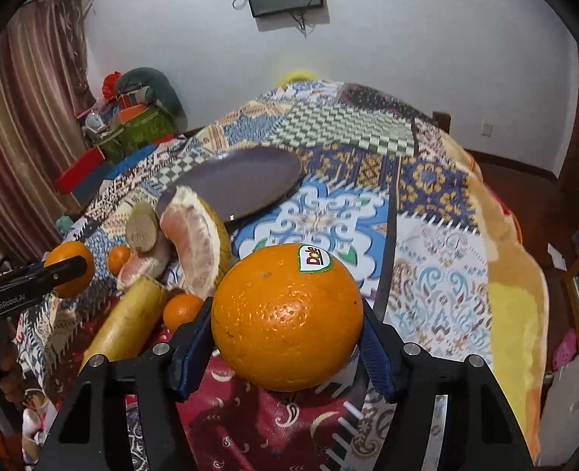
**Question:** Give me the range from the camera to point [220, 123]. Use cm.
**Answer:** Around 46.9 cm

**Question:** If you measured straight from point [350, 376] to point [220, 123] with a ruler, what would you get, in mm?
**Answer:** Around 517 mm

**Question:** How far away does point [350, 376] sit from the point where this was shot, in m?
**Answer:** Around 0.117 m

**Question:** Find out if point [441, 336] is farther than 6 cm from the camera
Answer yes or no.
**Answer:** Yes

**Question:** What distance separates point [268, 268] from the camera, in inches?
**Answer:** Around 3.5 in

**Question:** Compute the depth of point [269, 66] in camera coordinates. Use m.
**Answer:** Around 1.157 m

